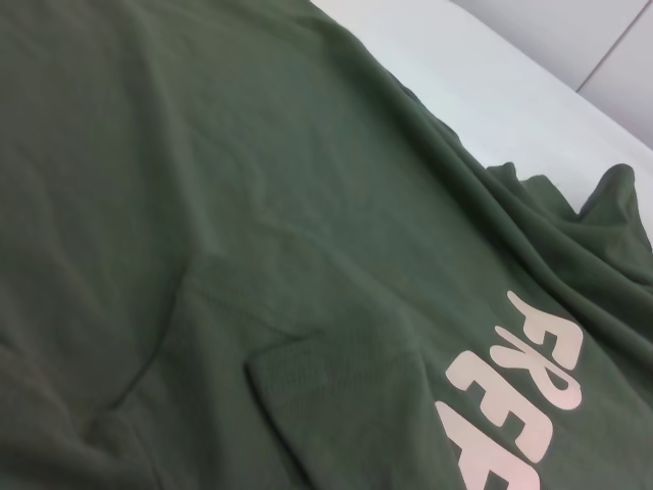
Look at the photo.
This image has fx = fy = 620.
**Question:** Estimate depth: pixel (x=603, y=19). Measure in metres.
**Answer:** Approximately 0.750m.

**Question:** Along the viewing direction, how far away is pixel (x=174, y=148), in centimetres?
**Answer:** Approximately 30.4cm.

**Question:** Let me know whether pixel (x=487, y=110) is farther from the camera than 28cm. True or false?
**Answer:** True.

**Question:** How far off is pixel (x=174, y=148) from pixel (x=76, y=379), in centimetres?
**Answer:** Approximately 14.1cm.

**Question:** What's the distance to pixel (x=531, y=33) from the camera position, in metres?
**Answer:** Approximately 0.800m.

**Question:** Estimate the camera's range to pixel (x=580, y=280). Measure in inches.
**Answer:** Approximately 14.6in.

